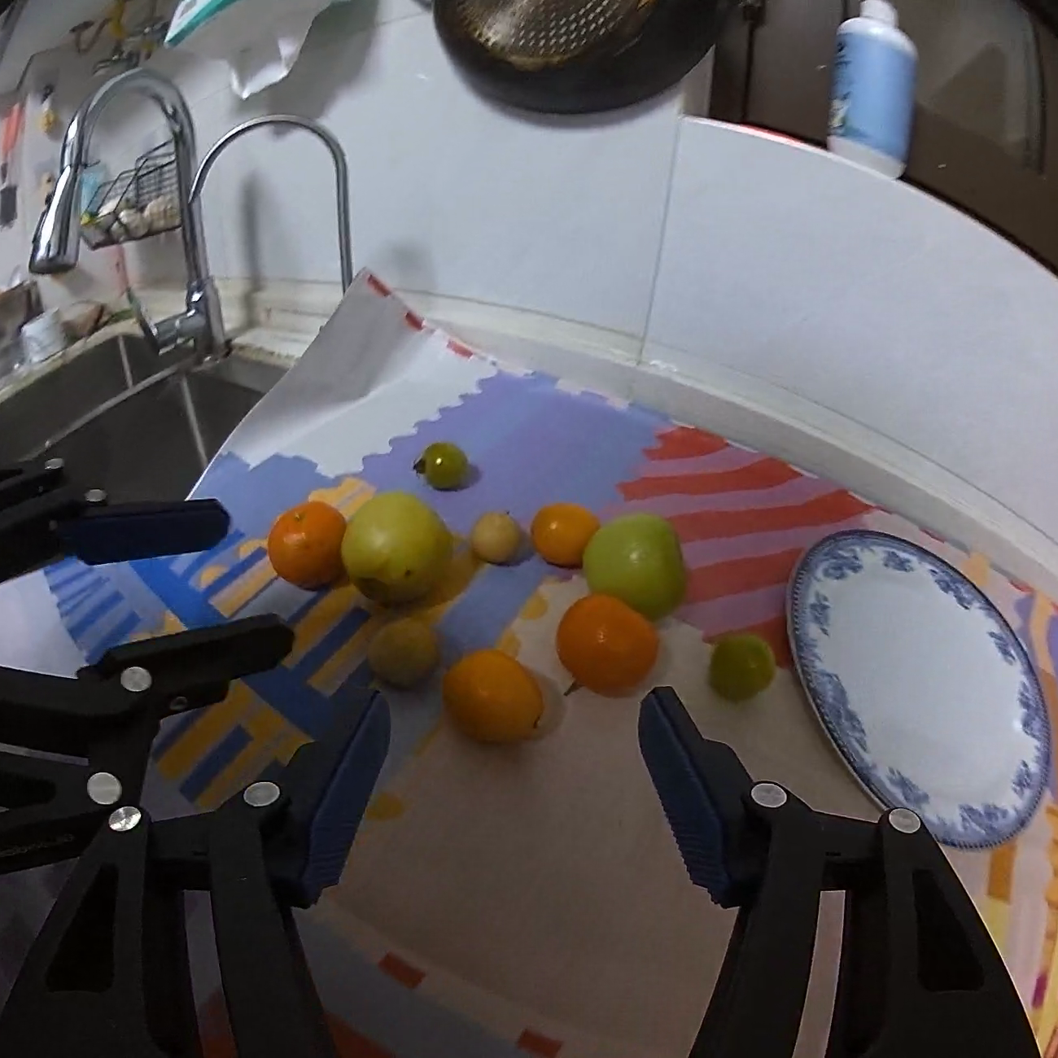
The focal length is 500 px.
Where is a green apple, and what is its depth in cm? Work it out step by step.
Pixel: (631, 556)
Edge pixels: (592, 537), (685, 583)
Span in pixels = √((685 - 592)² + (583 - 537)²) = 104 px
Physical span ≈ 4.5 cm
Distance = focal length × physical span / span in pixels = 500 × 4.5 / 104 = 21.6 cm
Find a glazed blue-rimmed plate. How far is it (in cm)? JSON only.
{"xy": [920, 684], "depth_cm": 20.2}
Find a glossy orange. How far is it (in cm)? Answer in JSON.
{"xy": [305, 538], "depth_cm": 21.4}
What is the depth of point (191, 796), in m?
0.149
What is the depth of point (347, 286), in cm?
34.5
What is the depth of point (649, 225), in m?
0.293
